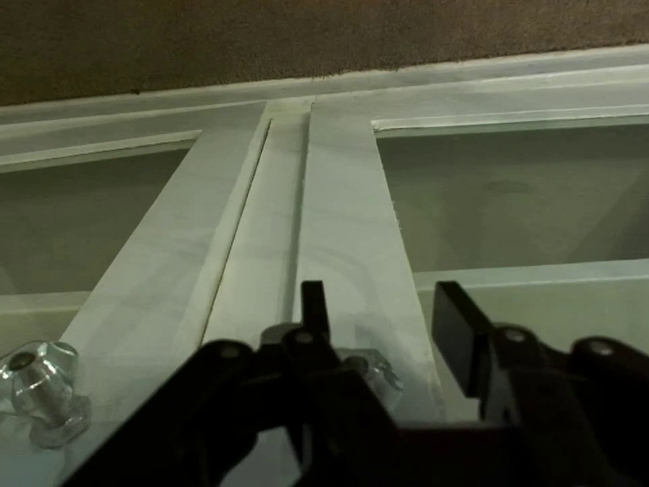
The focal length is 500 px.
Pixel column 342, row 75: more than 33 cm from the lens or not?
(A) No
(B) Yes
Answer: B
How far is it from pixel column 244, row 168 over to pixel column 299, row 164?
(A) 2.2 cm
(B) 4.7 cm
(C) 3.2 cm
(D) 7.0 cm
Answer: B
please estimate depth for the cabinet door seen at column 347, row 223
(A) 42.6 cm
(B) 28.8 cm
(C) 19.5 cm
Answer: B
